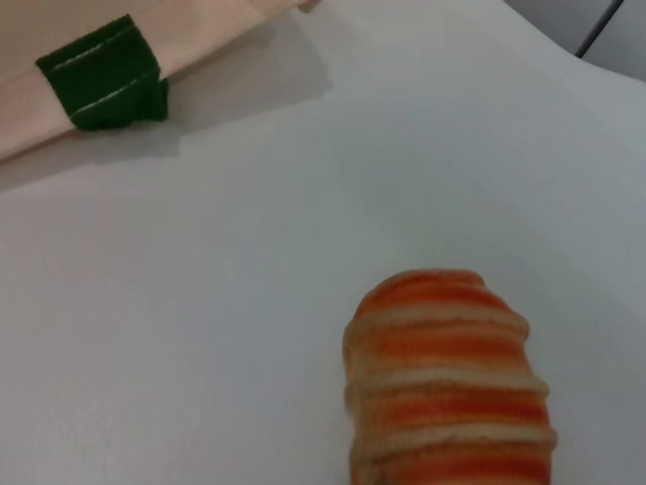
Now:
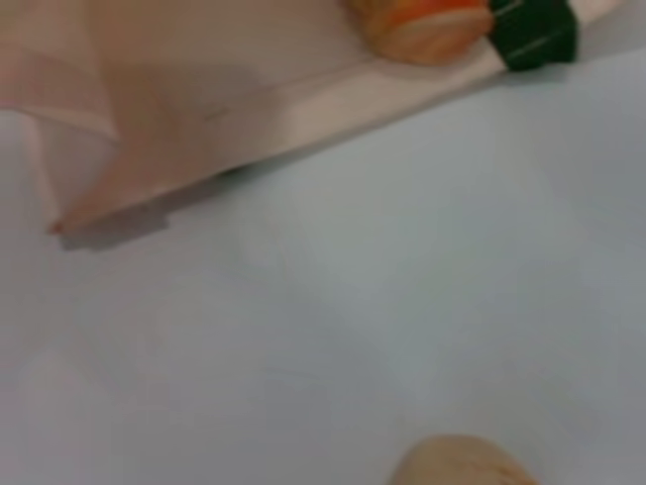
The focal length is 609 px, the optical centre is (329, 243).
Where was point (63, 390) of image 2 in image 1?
out of view
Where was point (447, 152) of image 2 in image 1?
[120, 187]
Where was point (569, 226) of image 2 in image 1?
[274, 263]
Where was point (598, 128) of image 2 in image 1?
[308, 150]
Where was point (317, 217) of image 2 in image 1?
out of view
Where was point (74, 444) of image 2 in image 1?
out of view
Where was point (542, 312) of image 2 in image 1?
[236, 374]
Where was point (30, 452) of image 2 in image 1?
out of view
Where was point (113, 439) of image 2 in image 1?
out of view
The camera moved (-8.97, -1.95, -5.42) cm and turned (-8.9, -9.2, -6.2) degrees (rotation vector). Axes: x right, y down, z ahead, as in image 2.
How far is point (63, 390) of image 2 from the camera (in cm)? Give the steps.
Same point in image 1: out of view, so can't triangulate
Depth ≈ 23.9 cm
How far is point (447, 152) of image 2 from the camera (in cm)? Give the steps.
Same point in image 1: (120, 187)
Lens distortion: small
Corrected for the turn = (120, 187) rotated by (8.9, 9.2, 6.2) degrees = (232, 77)
Disparity in x = 232 − 447 = -215 px
Pixels from centre = 232 − 329 = -97 px
Depth = (focal length × move right − pixels from centre × move ahead) / disparity = (609 × (-8.97) − (-97) × (-5.42)) / (-215) = (-5462.73 − 525.74) / (-215) = -5988.47 / (-215) = 27.9 cm
